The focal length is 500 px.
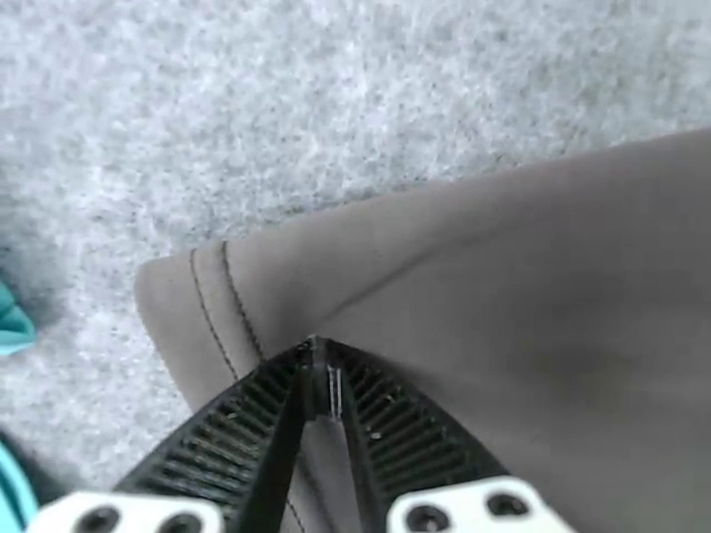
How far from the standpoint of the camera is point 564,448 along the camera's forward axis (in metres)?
0.12

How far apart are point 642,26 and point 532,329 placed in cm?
6.2

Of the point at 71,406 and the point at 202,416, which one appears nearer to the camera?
the point at 202,416

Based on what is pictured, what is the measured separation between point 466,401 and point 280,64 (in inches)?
3.26

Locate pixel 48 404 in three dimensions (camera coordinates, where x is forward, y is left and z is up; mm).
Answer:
(122, 71, -34)

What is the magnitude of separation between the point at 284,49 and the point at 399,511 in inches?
3.17

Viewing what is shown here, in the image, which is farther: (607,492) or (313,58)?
(607,492)

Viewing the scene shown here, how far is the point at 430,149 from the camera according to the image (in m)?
0.10

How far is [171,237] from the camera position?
10.7cm

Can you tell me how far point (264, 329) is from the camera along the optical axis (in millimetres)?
114

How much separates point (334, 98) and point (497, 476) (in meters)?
0.07

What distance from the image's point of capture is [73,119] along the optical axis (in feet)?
0.33

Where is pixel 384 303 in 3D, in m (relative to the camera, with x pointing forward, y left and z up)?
(0.110, -0.009, -0.009)

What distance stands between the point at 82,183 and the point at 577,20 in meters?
0.10

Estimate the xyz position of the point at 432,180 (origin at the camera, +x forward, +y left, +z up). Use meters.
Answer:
(0.102, -0.018, 0.017)

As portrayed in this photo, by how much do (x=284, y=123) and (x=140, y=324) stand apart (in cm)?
5.5

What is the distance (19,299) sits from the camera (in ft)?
0.37

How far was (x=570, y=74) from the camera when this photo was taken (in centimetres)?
9.5

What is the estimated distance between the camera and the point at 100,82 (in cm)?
9.7

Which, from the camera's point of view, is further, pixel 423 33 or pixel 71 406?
pixel 71 406

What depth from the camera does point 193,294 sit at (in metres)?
0.11
